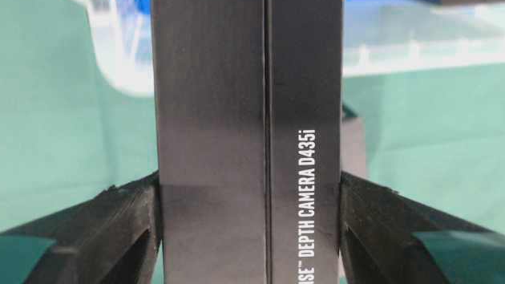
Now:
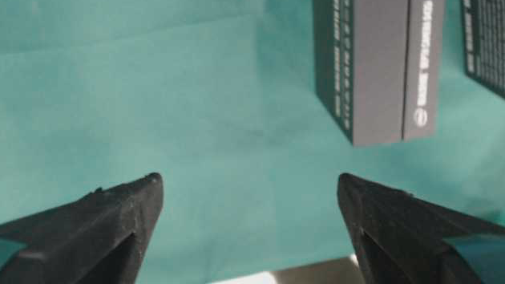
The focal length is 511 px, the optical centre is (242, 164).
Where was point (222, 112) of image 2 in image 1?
hidden
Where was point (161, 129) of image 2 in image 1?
hidden
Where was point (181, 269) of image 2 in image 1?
out of view
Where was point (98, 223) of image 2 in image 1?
on the gripper
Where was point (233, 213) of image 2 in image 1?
out of view
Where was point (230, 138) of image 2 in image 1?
hidden
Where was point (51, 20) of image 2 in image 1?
out of view
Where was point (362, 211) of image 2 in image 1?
on the gripper
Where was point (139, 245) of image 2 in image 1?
on the gripper
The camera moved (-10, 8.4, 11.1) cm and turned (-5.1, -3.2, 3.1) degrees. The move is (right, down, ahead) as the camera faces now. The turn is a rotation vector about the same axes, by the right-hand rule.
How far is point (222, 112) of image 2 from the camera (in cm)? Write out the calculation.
Same point in image 1: hidden, so can't triangulate
Estimated depth ~ 39.0 cm
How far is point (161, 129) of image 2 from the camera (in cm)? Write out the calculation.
Same point in image 1: hidden, so can't triangulate
Estimated depth ~ 38.7 cm
